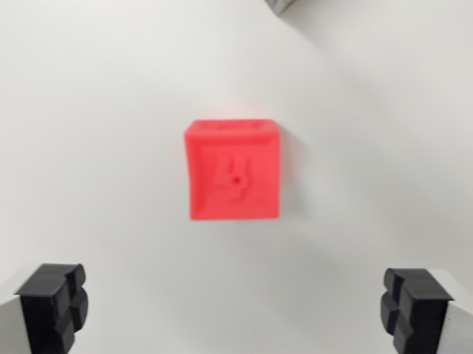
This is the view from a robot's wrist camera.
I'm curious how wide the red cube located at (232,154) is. Somewhere near 5.2 cm.
